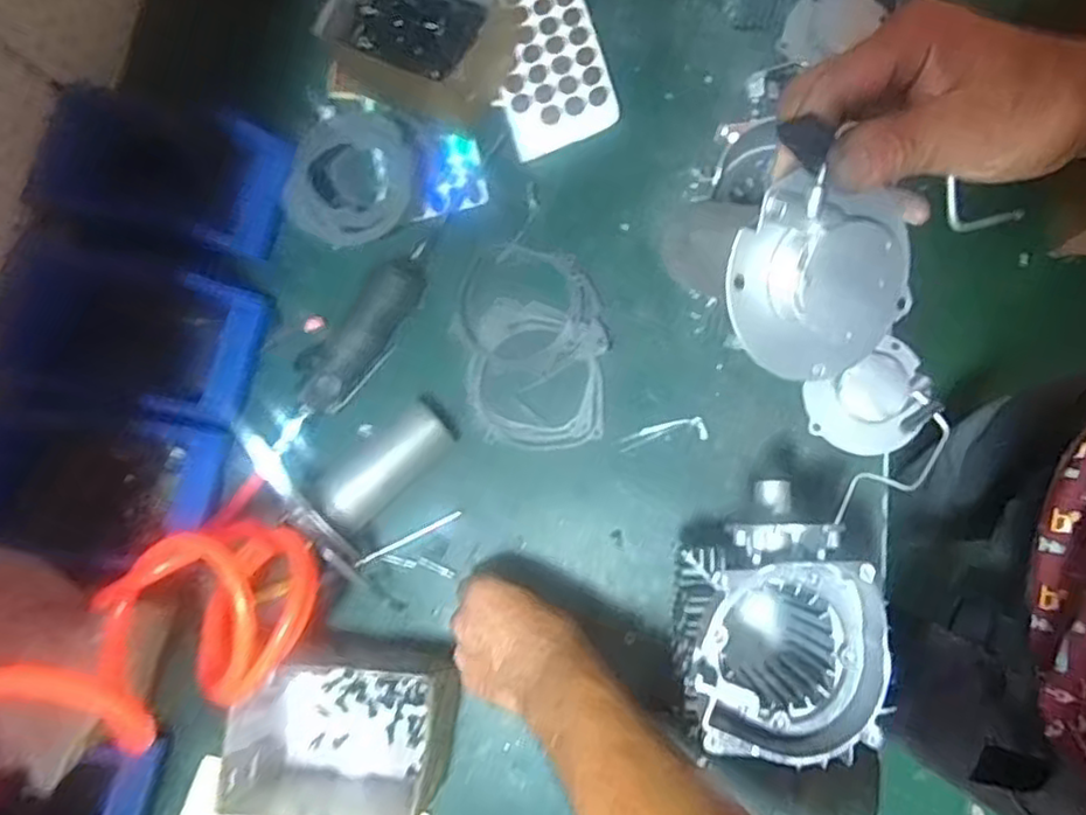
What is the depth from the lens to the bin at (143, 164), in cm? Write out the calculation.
Opposite edges: (38, 149), (282, 207)
Actual span across the view: about 22.2 cm
Span in the image = sqrt((282 - 38)^2 + (207 - 149)^2) = 251 px
Focal length: about 760 px
Distance from the camera = focal length * actual span / span in the image = 760 * 22.2 / 251 = 67.2 cm
